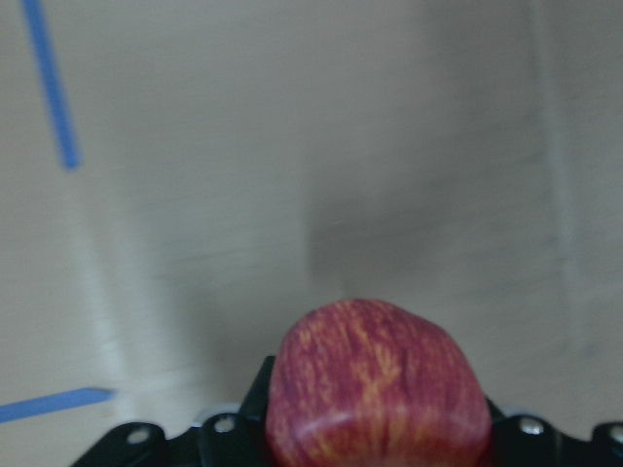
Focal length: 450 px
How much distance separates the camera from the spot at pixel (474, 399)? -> 0.11 m
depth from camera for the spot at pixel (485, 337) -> 0.23 m
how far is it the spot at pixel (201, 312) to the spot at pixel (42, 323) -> 0.08 m
